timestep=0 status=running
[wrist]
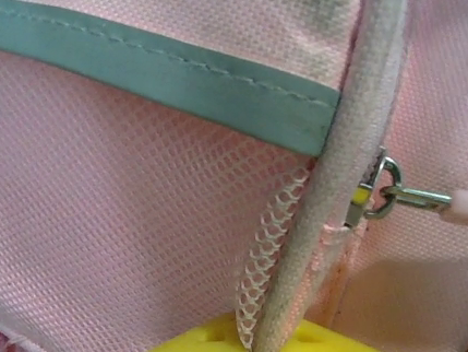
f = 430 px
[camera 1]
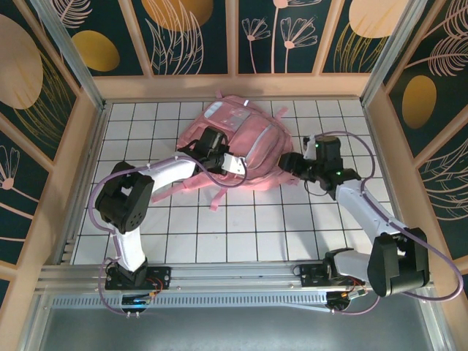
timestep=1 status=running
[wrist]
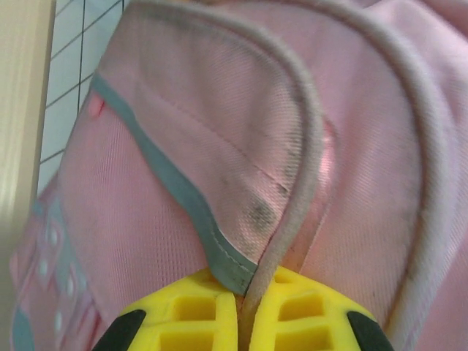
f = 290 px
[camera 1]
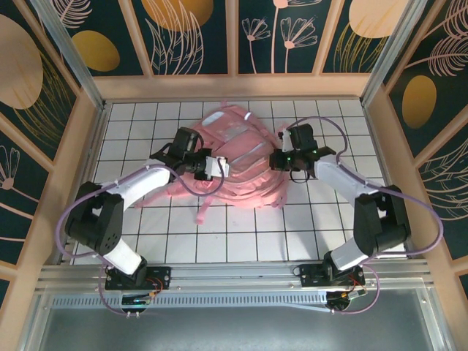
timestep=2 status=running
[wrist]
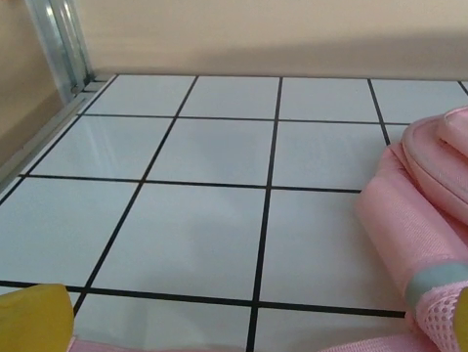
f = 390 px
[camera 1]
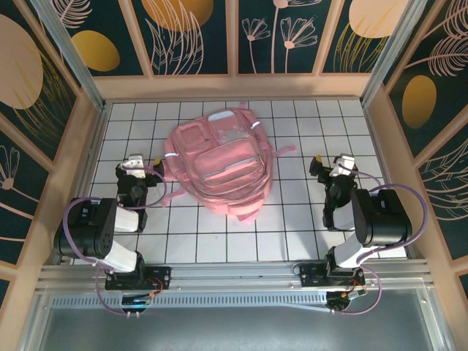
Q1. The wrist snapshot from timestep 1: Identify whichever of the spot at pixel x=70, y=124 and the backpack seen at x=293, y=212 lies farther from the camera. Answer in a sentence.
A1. The spot at pixel x=70, y=124 is further.

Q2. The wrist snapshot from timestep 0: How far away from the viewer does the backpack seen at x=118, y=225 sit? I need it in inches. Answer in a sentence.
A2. The depth is 4.1 inches.

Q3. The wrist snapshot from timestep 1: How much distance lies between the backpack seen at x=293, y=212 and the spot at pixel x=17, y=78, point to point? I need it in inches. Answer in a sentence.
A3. It's about 23.4 inches.

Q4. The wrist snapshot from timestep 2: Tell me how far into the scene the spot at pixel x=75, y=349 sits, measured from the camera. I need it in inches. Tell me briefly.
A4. Maybe 7.9 inches.

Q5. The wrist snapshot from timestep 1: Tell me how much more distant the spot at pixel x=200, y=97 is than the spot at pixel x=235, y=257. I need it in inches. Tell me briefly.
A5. About 1.4 inches further away.

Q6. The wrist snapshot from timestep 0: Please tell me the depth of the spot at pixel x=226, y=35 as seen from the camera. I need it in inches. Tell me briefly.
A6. Maybe 3.3 inches.

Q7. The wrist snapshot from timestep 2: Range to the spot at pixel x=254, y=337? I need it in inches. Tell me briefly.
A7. About 7.9 inches.

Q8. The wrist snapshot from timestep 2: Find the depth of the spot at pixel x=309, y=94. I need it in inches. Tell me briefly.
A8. Depth: 16.1 inches.

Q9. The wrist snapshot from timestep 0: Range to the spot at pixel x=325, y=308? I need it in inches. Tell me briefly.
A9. Approximately 3.8 inches.

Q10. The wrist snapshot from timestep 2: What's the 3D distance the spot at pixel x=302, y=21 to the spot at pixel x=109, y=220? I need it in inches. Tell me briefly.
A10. About 12.4 inches.

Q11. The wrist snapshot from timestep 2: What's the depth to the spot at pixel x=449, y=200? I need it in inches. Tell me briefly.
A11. Looks like 7.9 inches.

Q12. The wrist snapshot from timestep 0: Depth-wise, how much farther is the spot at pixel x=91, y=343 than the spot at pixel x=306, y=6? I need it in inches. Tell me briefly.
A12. About 1.4 inches.

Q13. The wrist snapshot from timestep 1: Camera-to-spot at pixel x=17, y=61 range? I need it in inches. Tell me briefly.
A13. Somewhere near 19.7 inches.

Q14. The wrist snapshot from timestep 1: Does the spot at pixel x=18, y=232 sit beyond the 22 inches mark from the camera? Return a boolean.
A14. false

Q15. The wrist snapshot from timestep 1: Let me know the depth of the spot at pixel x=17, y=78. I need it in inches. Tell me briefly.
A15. Estimated at 19.4 inches.

